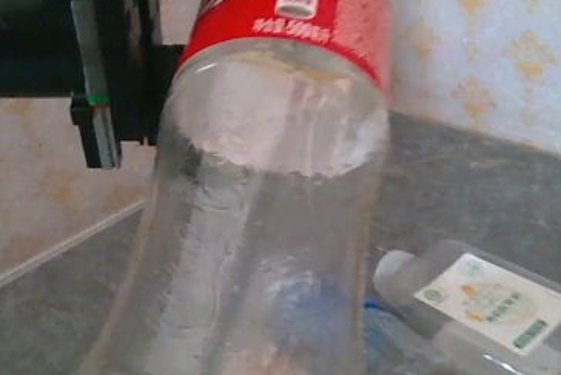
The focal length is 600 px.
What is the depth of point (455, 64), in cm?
68.9
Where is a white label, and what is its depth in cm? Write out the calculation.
Location: (515, 310)
Endpoints: (445, 272), (552, 331)
Size in pixels = sqrt((552 - 445)^2 + (331 - 272)^2) = 122 px
True size ≈ 8.1 cm
Distance from the camera = focal length * true size / size in pixels = 600 * 8.1 / 122 = 39.8 cm
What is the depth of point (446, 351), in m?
0.384
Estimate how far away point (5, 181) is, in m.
0.728
